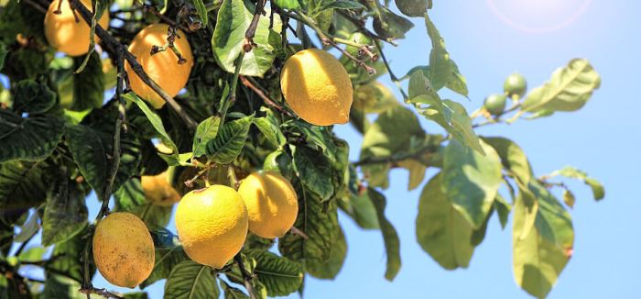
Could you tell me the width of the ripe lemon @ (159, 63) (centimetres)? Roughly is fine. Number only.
6
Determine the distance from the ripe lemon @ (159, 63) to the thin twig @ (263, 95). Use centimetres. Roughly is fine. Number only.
10
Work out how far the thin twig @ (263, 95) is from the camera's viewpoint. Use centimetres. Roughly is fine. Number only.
115
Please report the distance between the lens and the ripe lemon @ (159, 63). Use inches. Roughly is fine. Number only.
44
